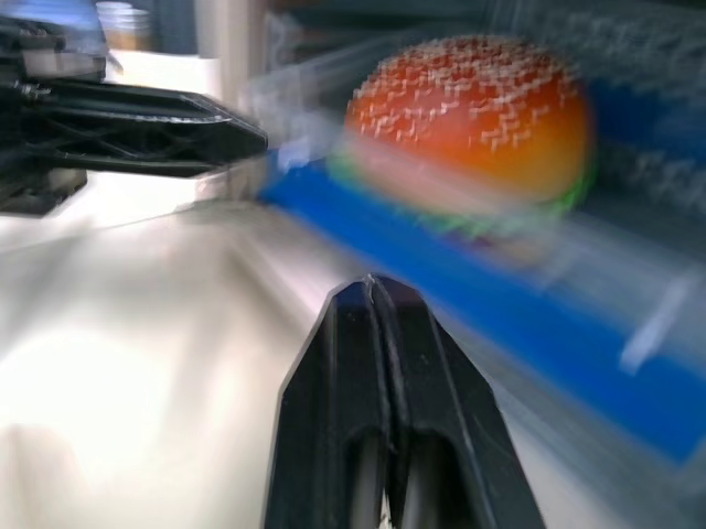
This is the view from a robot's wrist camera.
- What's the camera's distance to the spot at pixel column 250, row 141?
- 16.1 centimetres.
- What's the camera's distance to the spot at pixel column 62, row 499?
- 13.9 centimetres.
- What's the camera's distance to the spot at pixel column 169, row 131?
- 14.6 centimetres.
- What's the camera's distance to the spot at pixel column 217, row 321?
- 21.1 centimetres.
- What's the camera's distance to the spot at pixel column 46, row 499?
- 13.9 centimetres.
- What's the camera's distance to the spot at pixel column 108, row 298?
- 22.1 centimetres.
